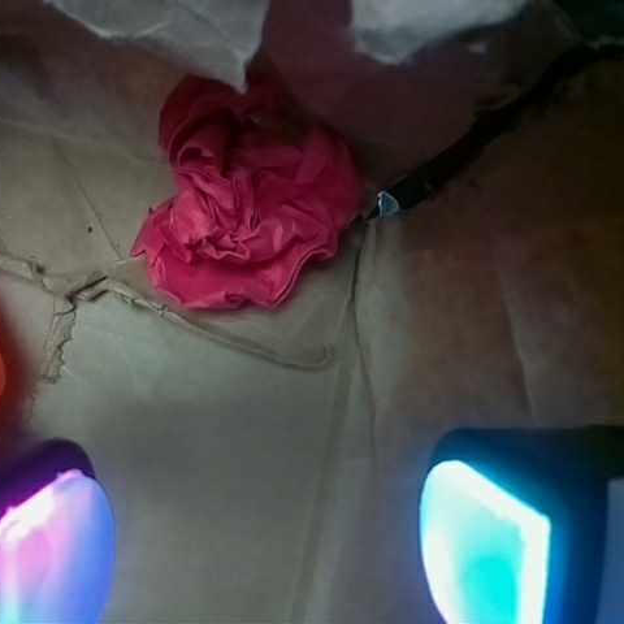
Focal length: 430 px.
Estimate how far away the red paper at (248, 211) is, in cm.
10.7
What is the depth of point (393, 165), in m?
0.110
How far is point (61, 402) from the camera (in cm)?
12.1
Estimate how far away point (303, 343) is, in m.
0.134
